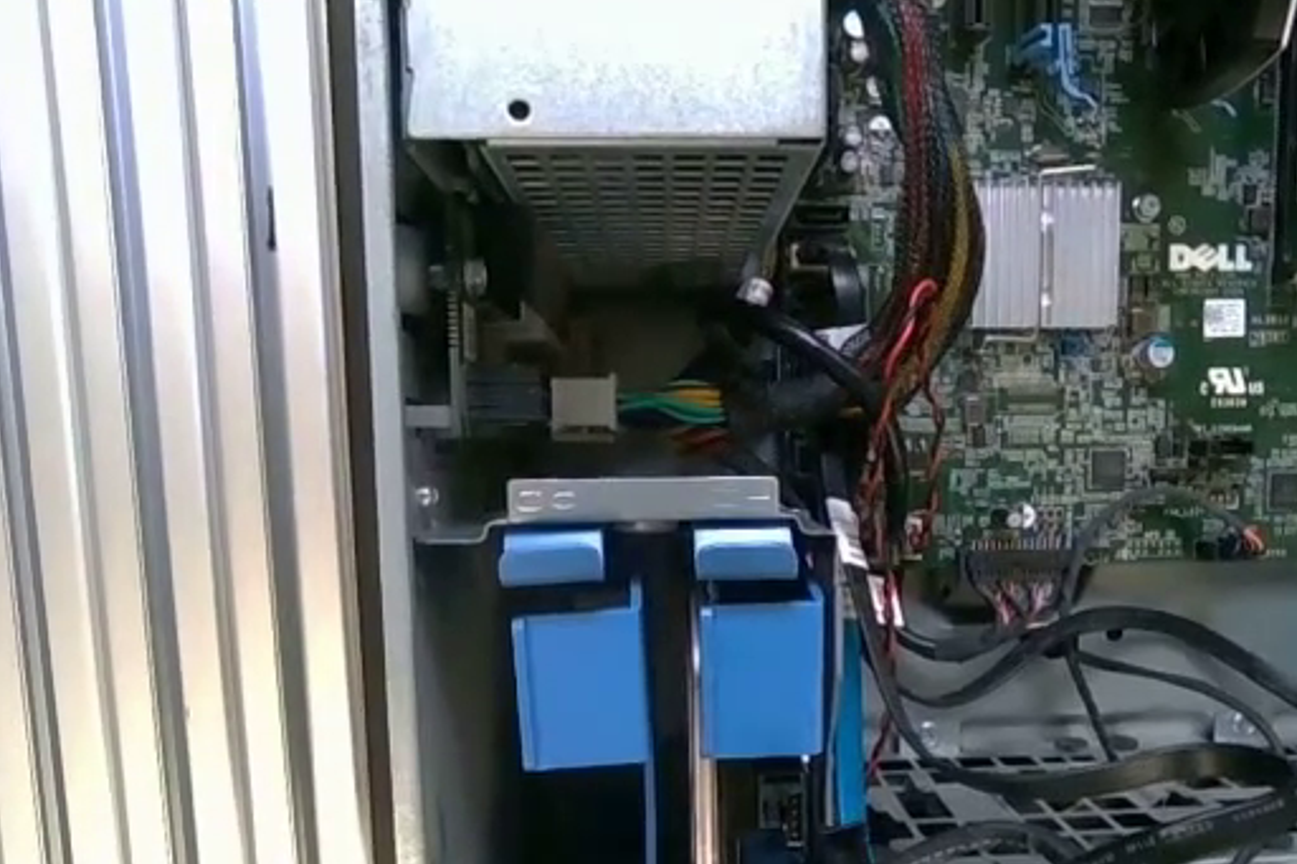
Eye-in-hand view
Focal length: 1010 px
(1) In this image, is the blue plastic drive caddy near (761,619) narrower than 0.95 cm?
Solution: no
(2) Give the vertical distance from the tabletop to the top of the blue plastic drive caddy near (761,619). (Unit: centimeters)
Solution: 15.2 cm
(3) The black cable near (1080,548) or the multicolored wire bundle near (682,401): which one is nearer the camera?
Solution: the multicolored wire bundle
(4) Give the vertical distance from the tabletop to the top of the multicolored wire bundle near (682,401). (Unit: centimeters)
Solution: 8.5 cm
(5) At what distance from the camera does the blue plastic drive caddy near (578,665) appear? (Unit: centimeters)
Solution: 16.6 cm
